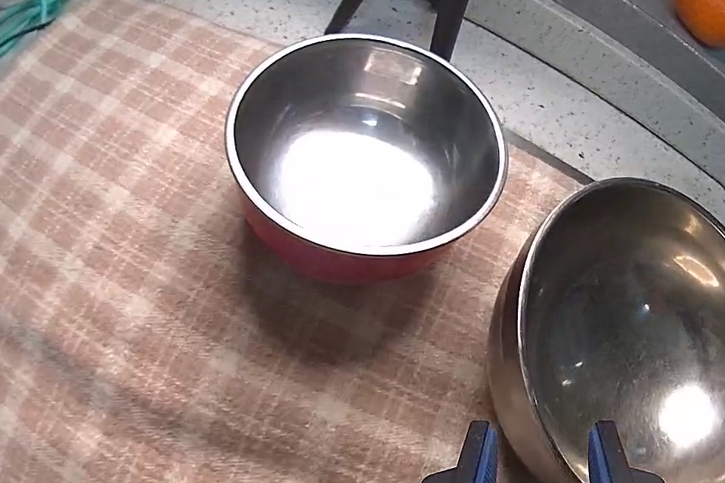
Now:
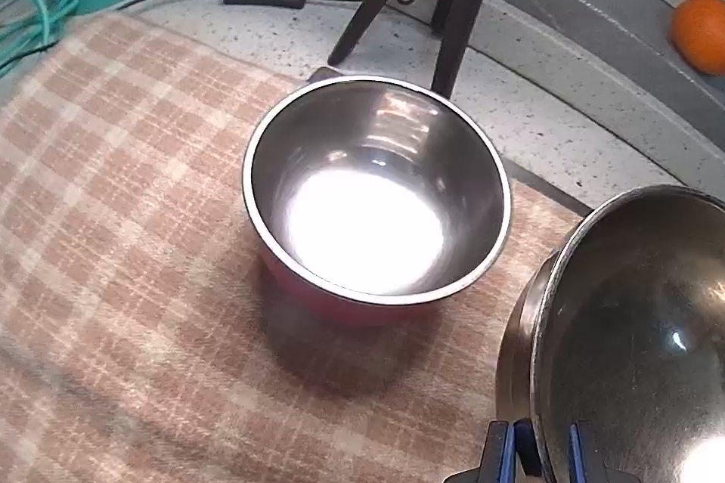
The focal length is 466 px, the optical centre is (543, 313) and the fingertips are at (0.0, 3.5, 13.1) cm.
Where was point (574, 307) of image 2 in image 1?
[553, 285]
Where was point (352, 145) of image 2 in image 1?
[342, 104]
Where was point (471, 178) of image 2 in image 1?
[464, 133]
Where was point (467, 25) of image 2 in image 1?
out of view
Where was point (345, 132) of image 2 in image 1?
[334, 91]
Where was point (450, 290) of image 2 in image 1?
[441, 241]
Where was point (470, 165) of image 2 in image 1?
[463, 122]
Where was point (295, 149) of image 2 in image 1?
[284, 107]
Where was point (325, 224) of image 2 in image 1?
[313, 181]
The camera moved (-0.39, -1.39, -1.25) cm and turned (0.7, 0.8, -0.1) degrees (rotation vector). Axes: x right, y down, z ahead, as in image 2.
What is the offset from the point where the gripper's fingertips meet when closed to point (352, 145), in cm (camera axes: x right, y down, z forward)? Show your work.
Same point in image 1: (342, 104)
Lens distortion: too large to triangulate
Depth by eye ≈ 19.2 cm
Right of the camera ≈ -8.8 cm
Down from the camera ≈ -7.8 cm
Offset = (right, down, depth) − fingertips = (-8.8, -7.8, 19.2) − (0.0, 3.5, 13.1) = (-8.8, -11.3, 6.1) cm
Between the fingers? no
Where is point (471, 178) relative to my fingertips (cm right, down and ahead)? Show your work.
Same point in image 1: (464, 133)
Lens distortion: too large to triangulate
Depth by eye ≈ 20.3 cm
Right of the camera ≈ -3.3 cm
Down from the camera ≈ -6.2 cm
Offset = (right, down, depth) − fingertips = (-3.3, -6.2, 20.3) − (0.0, 3.5, 13.1) = (-3.3, -9.7, 7.2) cm
Between the fingers? no
